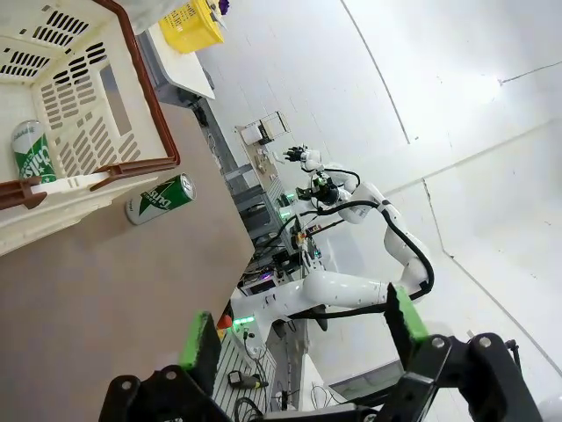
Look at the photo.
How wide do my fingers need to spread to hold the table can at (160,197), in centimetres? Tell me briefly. Width-wise, the table can at (160,197) comes in at 4.9 centimetres.
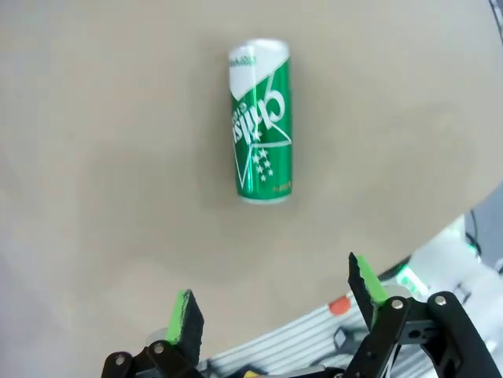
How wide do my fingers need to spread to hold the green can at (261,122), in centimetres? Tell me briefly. Width-wise, the green can at (261,122) comes in at 5.0 centimetres.
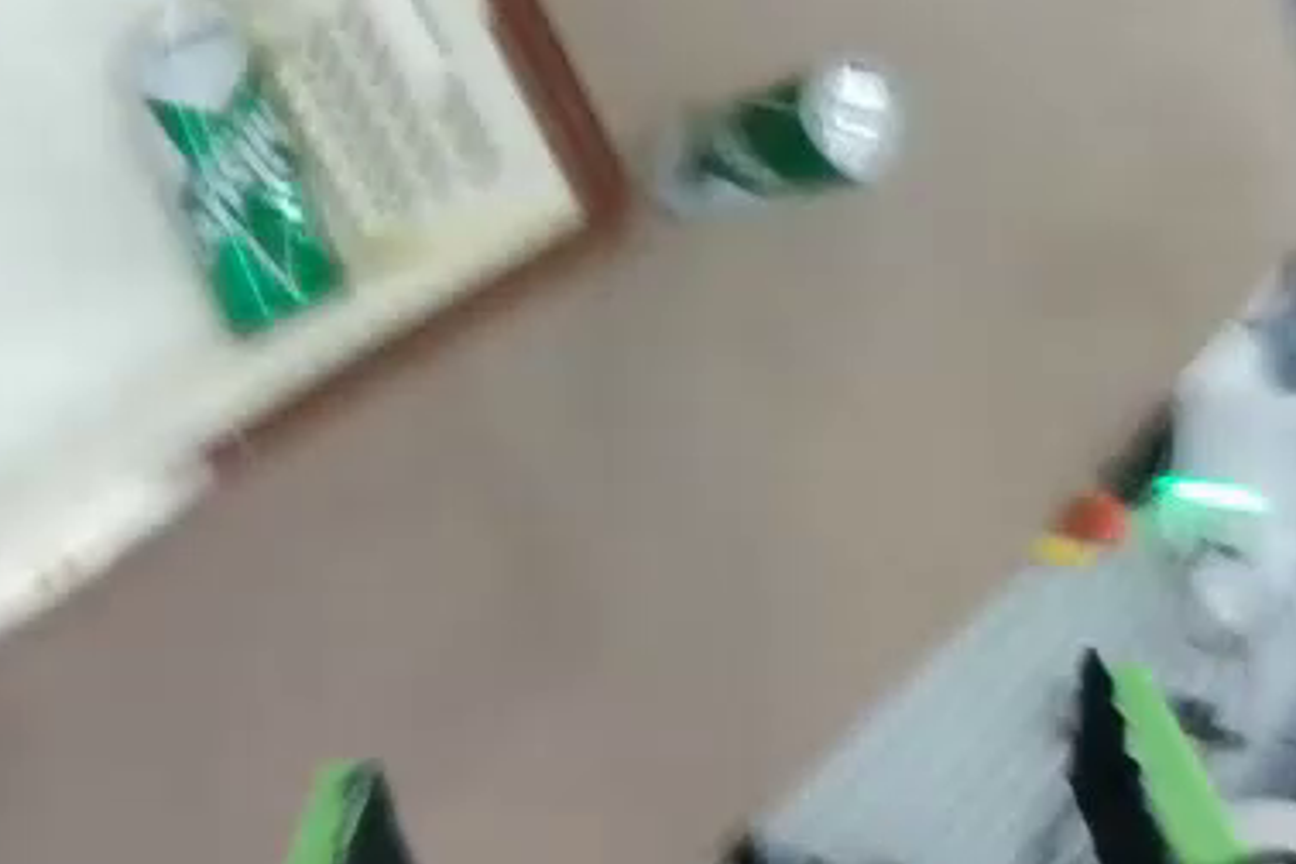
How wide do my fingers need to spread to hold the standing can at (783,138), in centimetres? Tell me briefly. Width-wise, the standing can at (783,138) comes in at 5.0 centimetres.
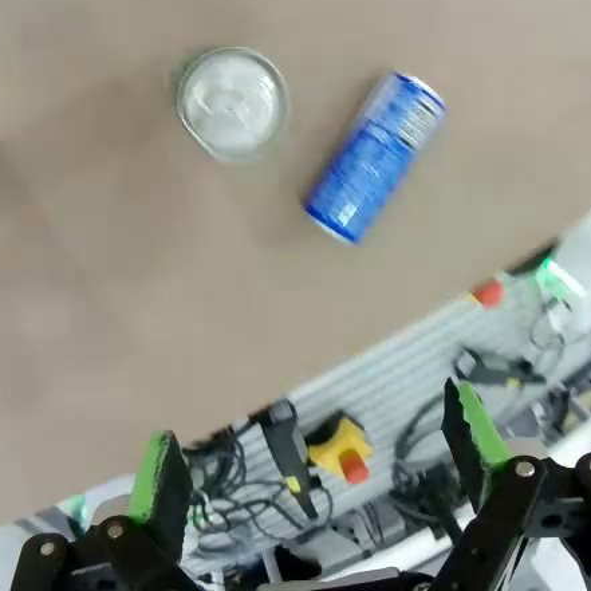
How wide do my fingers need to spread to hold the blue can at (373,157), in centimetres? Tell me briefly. Width-wise, the blue can at (373,157) comes in at 5.5 centimetres.
